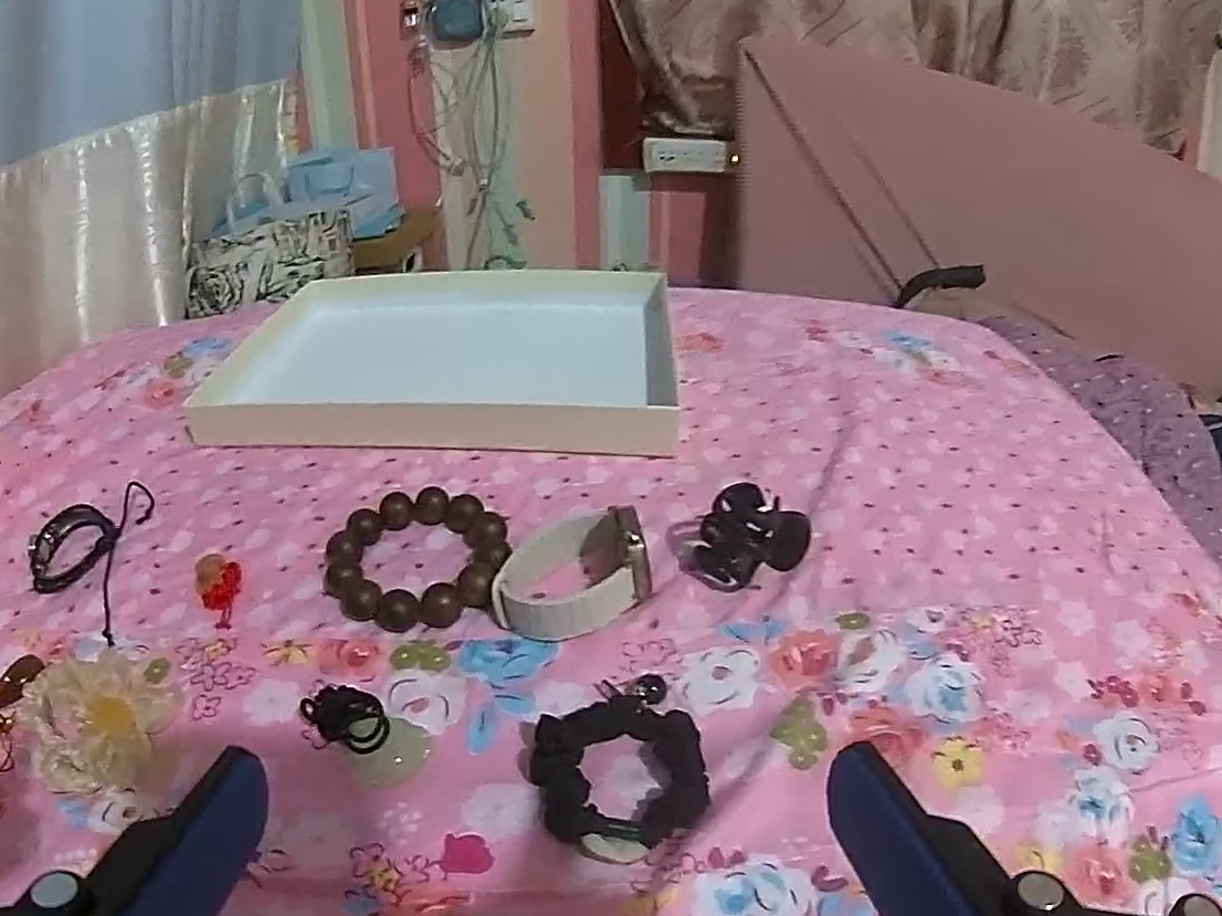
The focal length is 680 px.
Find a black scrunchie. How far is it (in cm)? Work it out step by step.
Pixel: (562, 737)
Edges: (542, 791), (702, 758)
Size in the image = sqrt((702 - 542)**2 + (791 - 758)**2) = 163 px
Real size ~ 5.9 cm
Depth = focal length * real size / size in the image = 680 * 5.9 / 163 = 24.6 cm
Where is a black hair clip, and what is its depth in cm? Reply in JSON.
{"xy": [747, 533], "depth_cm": 30.5}
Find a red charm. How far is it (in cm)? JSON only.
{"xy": [219, 577], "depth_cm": 32.8}
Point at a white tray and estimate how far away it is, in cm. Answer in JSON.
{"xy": [433, 358], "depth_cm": 51.3}
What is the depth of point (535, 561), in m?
0.325
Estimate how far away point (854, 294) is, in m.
1.054
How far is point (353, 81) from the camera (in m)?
0.991
